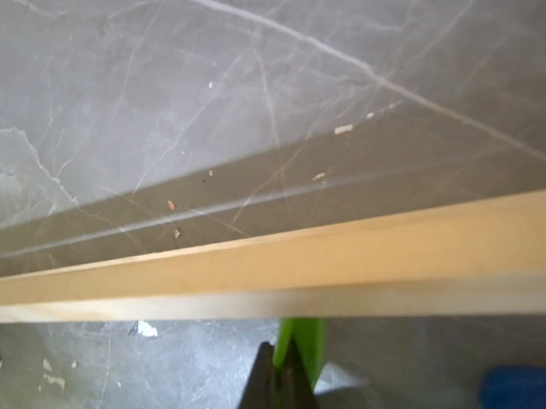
(1) distance camera the spot at pixel [34, 63]
(in cm) Just the number.
Solution: 15.9
(2) Report the depth difference of the spot at pixel [108, 205] with respect to the spot at pixel [369, 321]. (in cm) Just the number.
Solution: 4.9
(3) What is the distance between the camera and the spot at pixel [30, 387] in cm? Just the number.
Solution: 18.3
(4) distance camera the spot at pixel [363, 74]
(in cm) Just the number.
Solution: 8.9
(5) Out of the spot at pixel [182, 371] and the spot at pixel [267, 190], which one is the farther away?
Solution: spot at pixel [182, 371]
